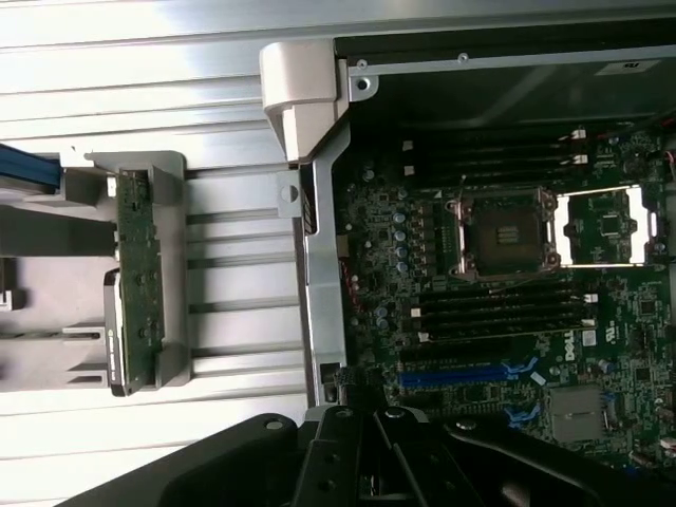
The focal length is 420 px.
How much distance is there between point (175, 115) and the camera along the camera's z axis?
14.44 inches

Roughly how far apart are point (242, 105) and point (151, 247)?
14.7 cm

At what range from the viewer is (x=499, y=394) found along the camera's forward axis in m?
0.358

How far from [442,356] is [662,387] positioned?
199 millimetres

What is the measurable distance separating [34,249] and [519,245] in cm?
35.7

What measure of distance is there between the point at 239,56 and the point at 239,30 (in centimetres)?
2.3

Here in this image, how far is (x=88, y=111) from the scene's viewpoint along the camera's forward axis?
1.203 ft

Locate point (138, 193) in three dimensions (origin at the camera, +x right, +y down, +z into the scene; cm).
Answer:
(-14.9, -4.9, 31.1)

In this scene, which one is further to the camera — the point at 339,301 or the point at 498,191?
the point at 498,191

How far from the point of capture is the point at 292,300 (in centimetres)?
37.1

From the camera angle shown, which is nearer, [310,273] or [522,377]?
[310,273]

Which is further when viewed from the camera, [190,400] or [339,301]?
[190,400]

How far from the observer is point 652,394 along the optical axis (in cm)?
36.1

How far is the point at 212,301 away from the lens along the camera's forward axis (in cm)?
37.1

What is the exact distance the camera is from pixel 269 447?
96 millimetres

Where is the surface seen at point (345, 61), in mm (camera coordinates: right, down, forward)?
(4, -96, 202)

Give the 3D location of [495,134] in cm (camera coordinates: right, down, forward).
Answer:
(13.4, -10.5, 34.9)

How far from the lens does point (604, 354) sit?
35.9 centimetres

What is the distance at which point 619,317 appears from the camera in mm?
359

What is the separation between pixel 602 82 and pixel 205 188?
0.310m

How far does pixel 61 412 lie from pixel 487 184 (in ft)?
1.406
